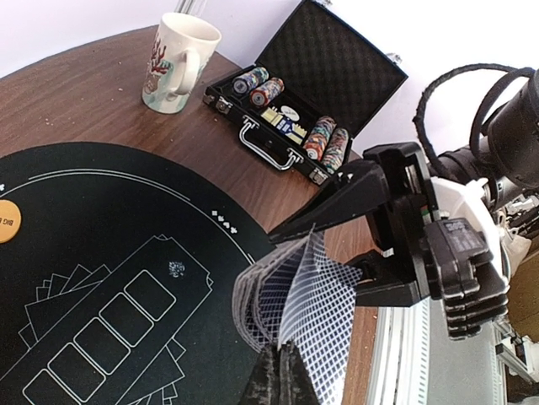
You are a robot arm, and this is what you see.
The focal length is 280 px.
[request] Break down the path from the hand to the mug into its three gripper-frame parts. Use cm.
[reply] left 12 cm; up 15 cm; forward 30 cm
